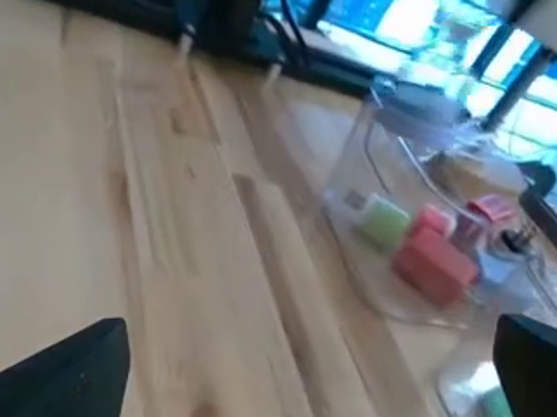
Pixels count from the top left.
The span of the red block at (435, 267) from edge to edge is 5.9cm.
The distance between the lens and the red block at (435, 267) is 43.4cm.
